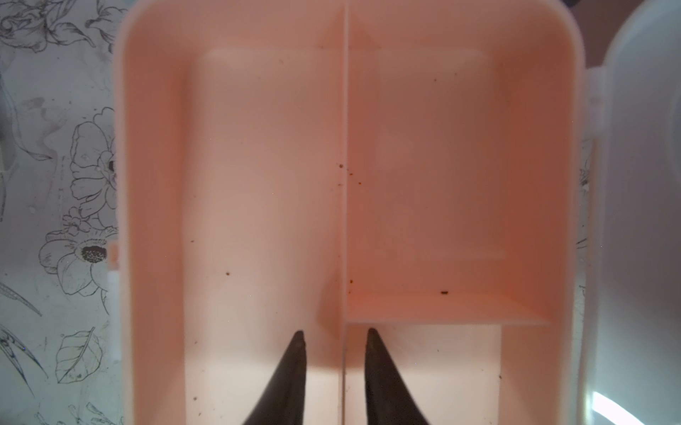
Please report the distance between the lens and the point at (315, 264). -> Close to 4.4in.
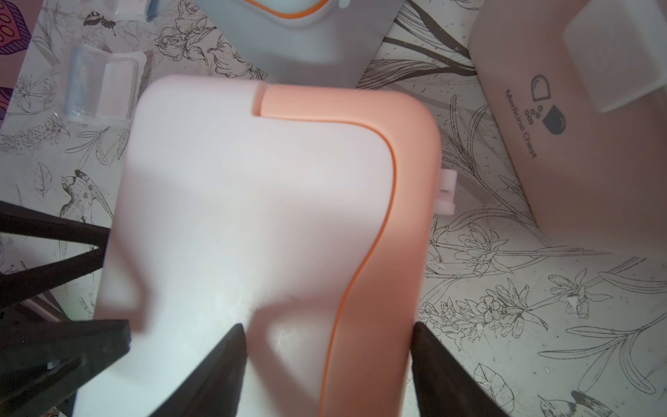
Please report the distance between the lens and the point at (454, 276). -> Close to 8.8in.
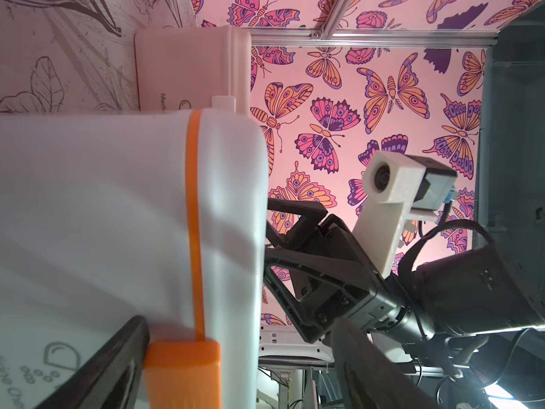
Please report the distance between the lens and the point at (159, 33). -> Close to 10.9in.
